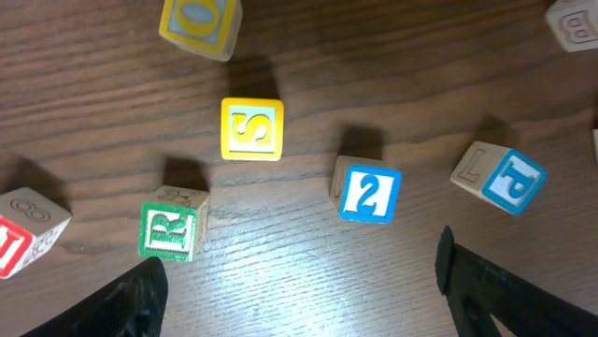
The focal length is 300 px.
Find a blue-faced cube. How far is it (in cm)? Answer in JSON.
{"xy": [366, 183], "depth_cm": 15.9}
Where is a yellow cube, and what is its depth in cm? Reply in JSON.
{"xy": [200, 22], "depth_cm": 13.6}
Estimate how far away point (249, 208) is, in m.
0.188
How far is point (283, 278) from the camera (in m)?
0.201
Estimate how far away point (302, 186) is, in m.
0.188
